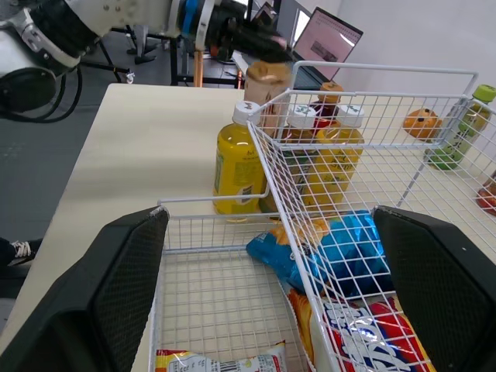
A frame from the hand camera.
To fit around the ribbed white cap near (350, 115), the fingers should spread 1.1in.
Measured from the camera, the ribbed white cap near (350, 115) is 13.3in away.
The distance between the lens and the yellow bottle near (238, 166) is 13.2in.
